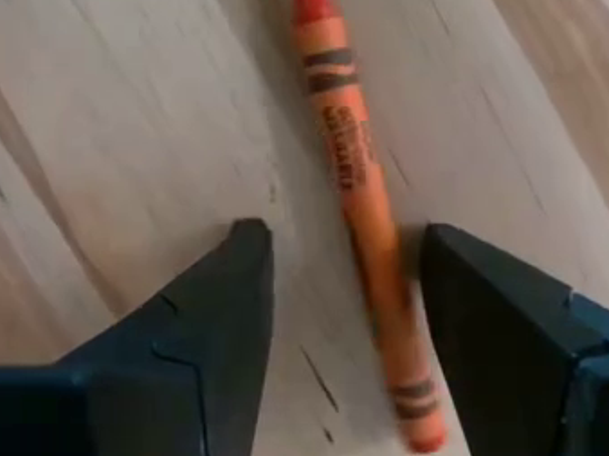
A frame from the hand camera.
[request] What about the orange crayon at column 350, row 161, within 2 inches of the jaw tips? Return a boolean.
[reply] true
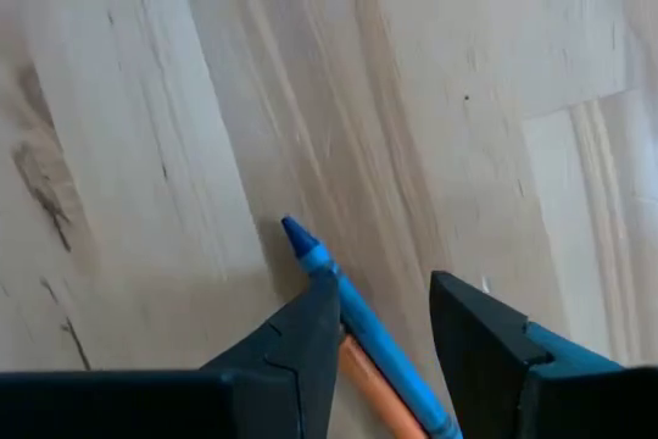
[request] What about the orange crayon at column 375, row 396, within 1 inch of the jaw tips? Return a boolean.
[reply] false
